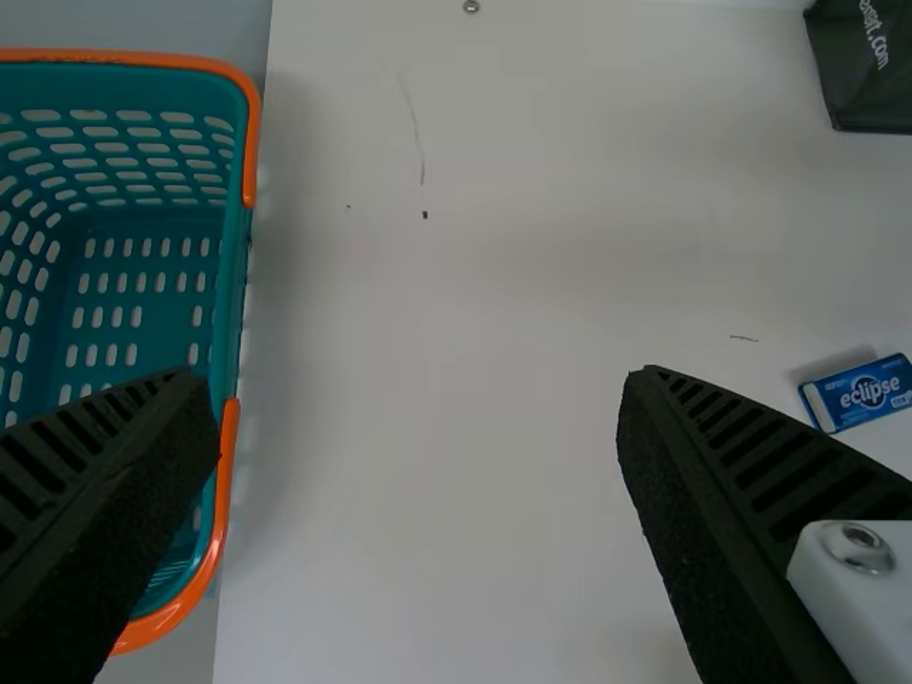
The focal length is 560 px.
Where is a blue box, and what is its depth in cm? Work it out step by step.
Pixel: (859, 395)
Opposite edges: (852, 367), (869, 420)
Span in pixels = √((869 − 852)² + (420 − 367)²) = 56 px
Physical span ≈ 3.7 cm
Depth = focal length × physical span ÷ span in pixels = 560 × 3.7 ÷ 56 = 37.0 cm
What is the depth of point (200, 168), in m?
0.47
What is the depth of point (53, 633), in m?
0.07
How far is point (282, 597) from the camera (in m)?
0.34
